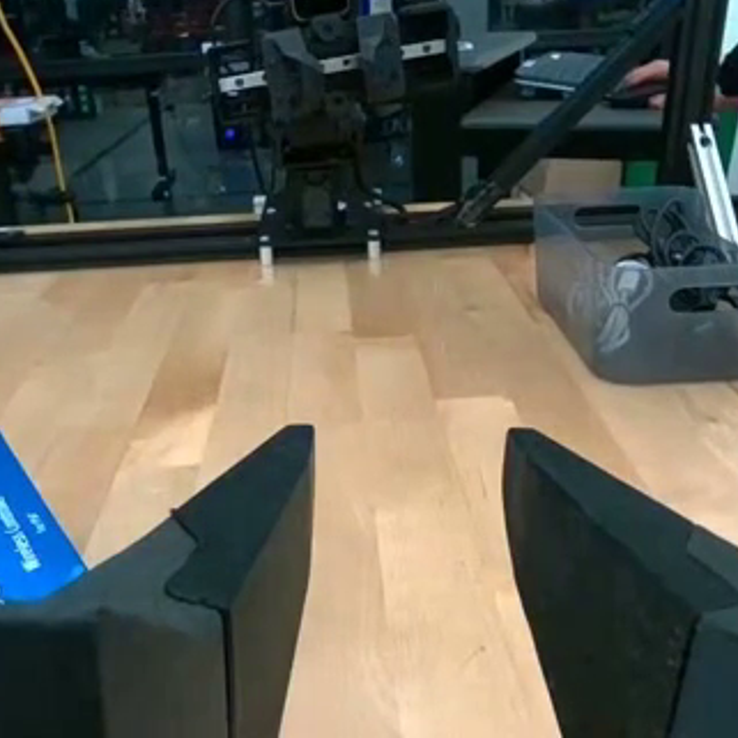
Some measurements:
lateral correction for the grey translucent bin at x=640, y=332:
right
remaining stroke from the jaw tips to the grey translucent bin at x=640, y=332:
0.34 m
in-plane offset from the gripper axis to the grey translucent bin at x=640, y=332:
right by 0.17 m, then down by 0.10 m
